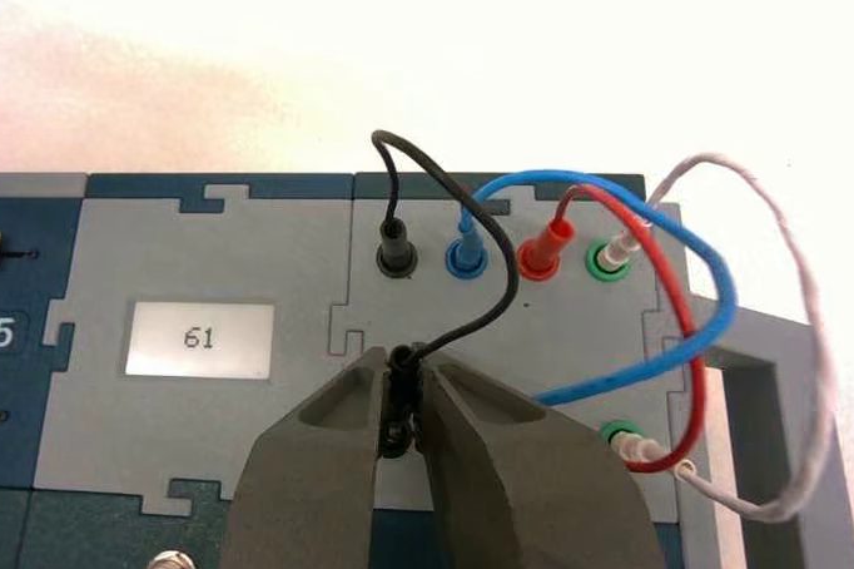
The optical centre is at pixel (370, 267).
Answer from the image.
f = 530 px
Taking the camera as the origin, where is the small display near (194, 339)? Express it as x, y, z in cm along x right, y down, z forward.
(-6.0, 2.5, 18.3)

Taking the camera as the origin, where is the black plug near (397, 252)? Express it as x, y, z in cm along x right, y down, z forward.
(0.9, -0.4, 16.5)

